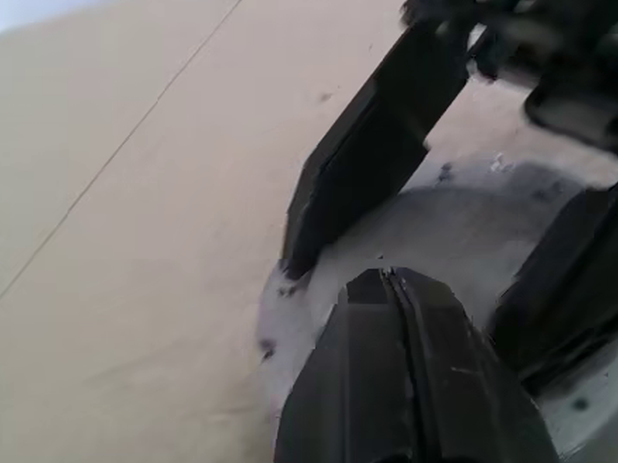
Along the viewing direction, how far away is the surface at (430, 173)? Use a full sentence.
In camera coordinates, the surface at (430, 173) has a depth of 14.5 cm.
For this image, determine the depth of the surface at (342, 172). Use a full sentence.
The camera's distance to the surface at (342, 172) comes out to 13.9 cm.
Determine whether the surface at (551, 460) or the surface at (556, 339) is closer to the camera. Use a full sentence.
Comparing the surface at (551, 460) with the surface at (556, 339), the nearer to the camera is the surface at (551, 460).
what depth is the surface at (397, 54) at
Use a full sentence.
From the look of it, the surface at (397, 54) is 13.1 cm from the camera.
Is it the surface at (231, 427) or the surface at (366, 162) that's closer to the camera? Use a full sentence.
Of the surface at (366, 162) and the surface at (231, 427), the one nearer the lens is the surface at (366, 162).
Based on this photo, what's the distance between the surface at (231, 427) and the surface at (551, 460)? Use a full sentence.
A string stretched from the surface at (231, 427) to the surface at (551, 460) would measure 12.7 cm.
